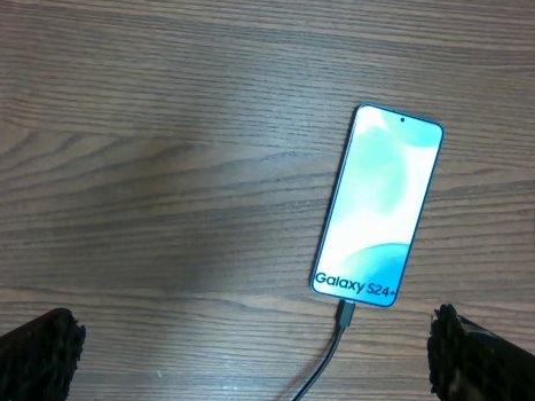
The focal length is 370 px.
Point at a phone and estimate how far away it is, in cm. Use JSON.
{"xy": [394, 140], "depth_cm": 29.8}
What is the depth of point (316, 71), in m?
0.29
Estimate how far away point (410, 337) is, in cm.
33.0
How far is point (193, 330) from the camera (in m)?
0.31
